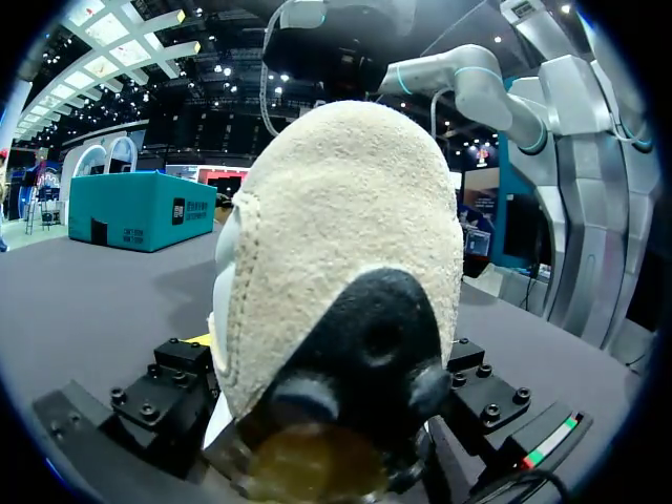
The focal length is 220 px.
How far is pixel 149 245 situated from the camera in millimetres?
291

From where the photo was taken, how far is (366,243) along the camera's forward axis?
5.1 centimetres

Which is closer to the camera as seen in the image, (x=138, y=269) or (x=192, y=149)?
(x=138, y=269)

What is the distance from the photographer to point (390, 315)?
1.83 inches

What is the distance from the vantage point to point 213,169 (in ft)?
14.89

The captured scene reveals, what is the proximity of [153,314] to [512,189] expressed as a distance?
222.3 centimetres

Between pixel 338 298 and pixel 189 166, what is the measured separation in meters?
5.91

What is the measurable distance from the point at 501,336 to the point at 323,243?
0.24m

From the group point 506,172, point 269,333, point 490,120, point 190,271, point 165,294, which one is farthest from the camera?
point 506,172

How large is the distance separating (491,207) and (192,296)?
17.115 feet

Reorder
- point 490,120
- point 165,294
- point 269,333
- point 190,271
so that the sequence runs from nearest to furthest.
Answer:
point 269,333, point 165,294, point 190,271, point 490,120

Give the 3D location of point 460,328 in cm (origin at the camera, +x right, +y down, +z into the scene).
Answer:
(13.8, 8.1, 19.4)

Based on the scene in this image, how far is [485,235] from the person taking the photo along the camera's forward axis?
4.27m

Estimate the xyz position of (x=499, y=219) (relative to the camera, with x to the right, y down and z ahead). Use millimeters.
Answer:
(1621, -300, 1645)

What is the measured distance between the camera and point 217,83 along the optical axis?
394.5cm

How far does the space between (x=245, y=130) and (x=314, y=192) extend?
18.645 feet

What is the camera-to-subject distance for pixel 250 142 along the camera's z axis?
15.080ft

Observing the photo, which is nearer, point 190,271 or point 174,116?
point 190,271

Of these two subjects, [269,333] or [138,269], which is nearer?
[269,333]

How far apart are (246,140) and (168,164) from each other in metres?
2.17

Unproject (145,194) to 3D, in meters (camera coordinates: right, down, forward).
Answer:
(-0.312, -0.097, 0.273)

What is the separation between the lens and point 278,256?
49 millimetres

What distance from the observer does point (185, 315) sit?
15.2cm
